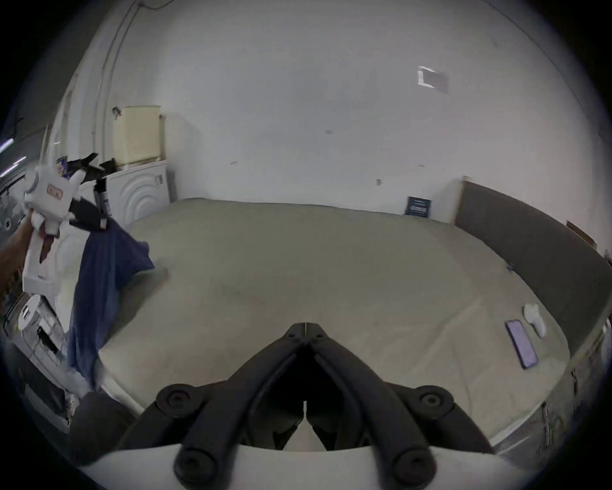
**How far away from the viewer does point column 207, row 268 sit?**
47.5 cm.

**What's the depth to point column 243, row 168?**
114.2 cm.

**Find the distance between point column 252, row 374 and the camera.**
6.1 cm.

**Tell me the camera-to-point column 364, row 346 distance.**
29.2 cm.

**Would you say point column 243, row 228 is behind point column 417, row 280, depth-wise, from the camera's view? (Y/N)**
Y.

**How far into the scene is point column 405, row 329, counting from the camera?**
31.7 cm.

